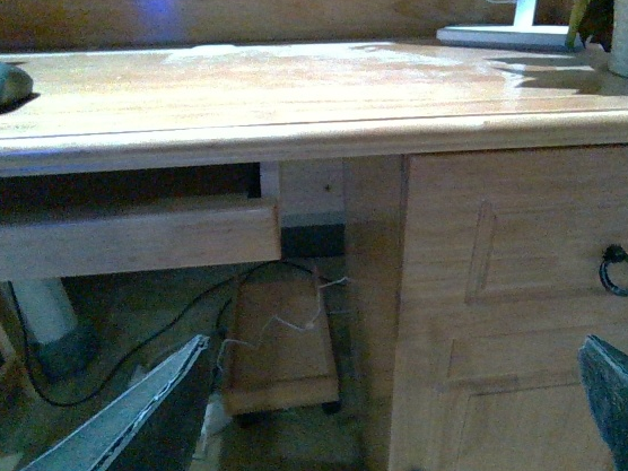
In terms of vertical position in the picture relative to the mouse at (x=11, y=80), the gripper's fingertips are further down.
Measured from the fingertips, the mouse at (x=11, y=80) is 17 inches away.
